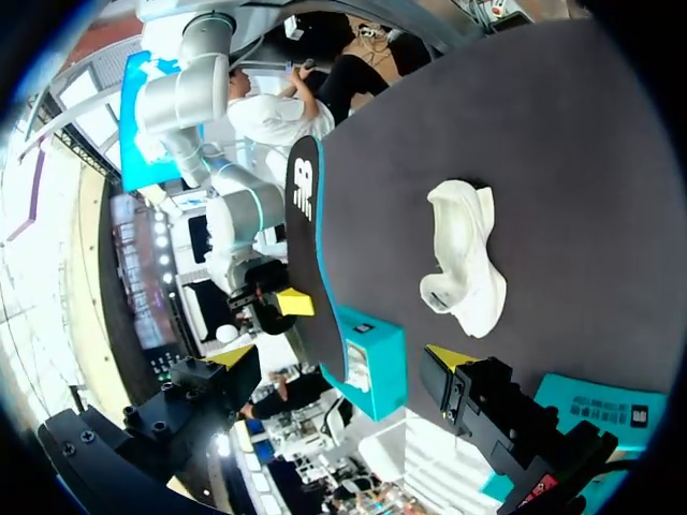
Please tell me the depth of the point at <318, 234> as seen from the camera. 18.6 cm, roughly.
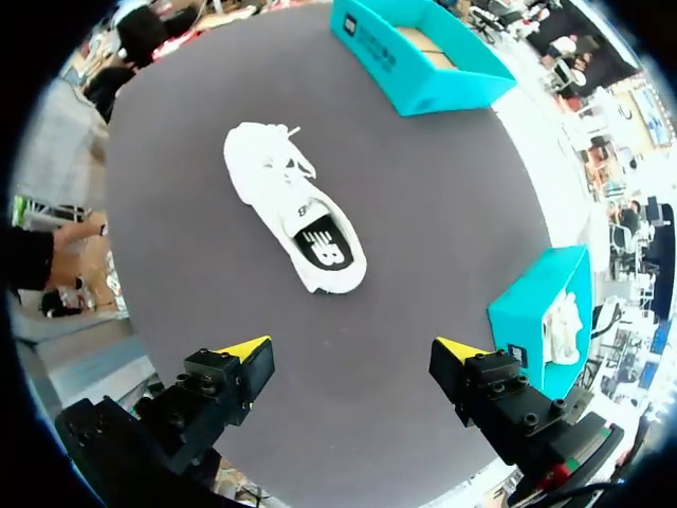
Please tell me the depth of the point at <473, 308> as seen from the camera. 38.0 cm, roughly.
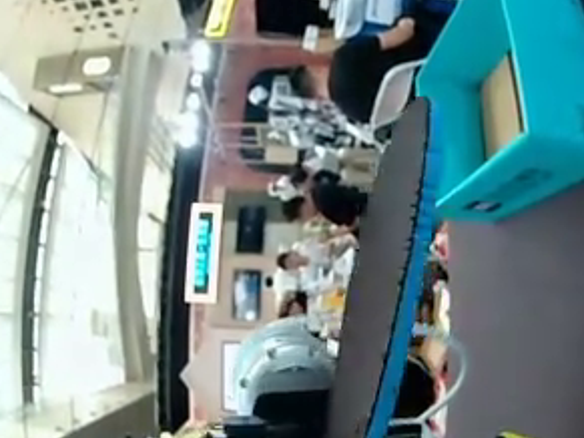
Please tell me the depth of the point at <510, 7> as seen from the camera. 42.2 cm, roughly.
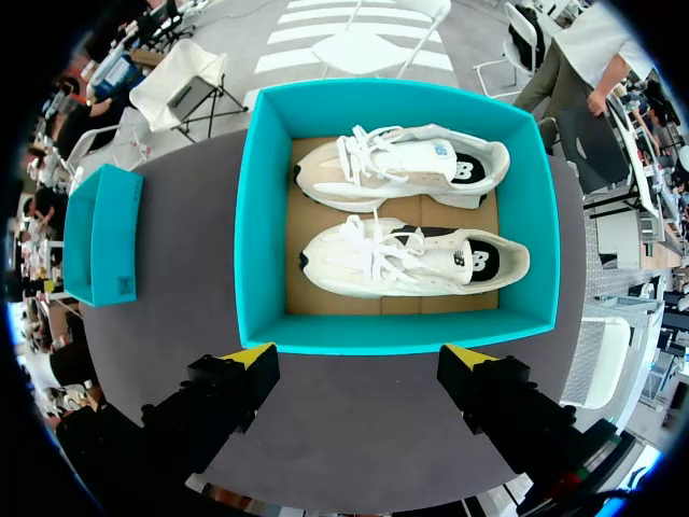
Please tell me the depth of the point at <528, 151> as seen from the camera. 23.0 cm, roughly.
